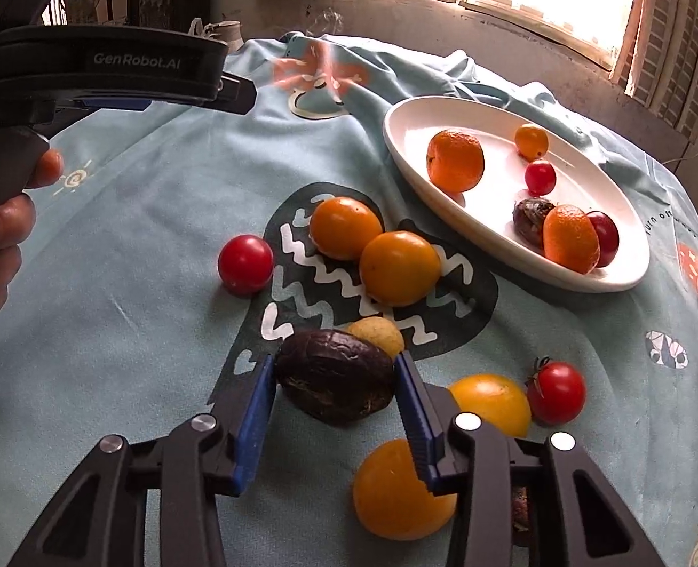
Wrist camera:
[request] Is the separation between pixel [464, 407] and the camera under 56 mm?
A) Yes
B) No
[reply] B
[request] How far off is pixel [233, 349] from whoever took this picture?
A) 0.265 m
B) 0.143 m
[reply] B
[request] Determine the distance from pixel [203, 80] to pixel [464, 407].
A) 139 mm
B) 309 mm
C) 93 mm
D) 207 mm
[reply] A
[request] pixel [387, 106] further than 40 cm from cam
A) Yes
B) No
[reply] B
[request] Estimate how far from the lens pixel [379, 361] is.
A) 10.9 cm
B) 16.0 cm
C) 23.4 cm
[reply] A
